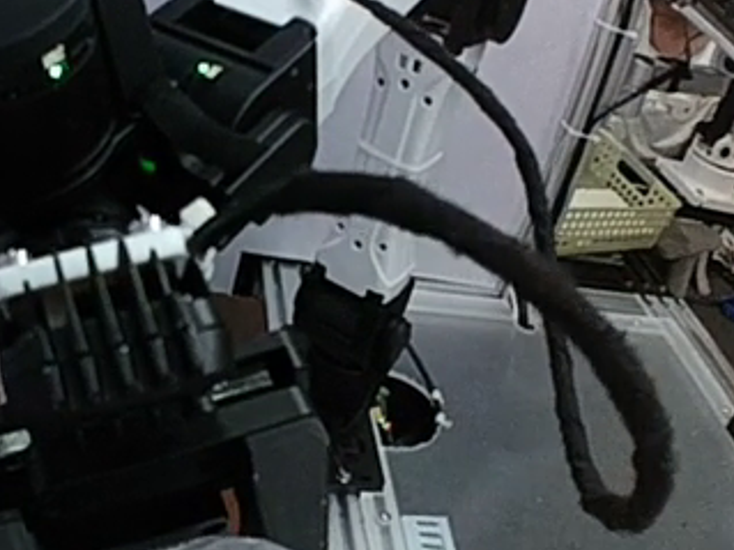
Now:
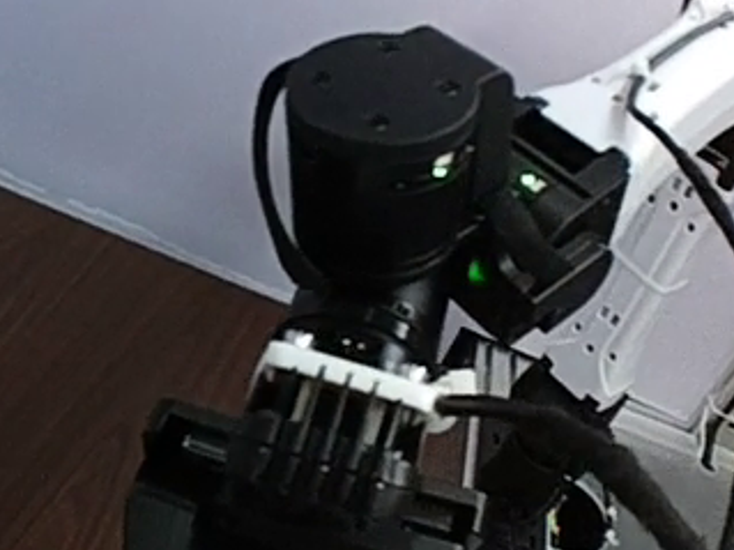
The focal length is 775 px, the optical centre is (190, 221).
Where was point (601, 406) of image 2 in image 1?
[386, 297]
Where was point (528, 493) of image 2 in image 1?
[344, 398]
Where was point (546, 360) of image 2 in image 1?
[317, 265]
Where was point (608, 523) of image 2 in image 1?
[436, 407]
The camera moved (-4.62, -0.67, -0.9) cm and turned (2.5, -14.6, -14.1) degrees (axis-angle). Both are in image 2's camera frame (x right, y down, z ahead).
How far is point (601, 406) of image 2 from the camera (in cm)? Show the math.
Same point in image 1: (386, 297)
Lens distortion: too large to triangulate
Estimated depth ≈ 49.0 cm
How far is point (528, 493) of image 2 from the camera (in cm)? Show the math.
Same point in image 1: (344, 398)
Lens distortion: too large to triangulate
Estimated depth ≈ 56.2 cm
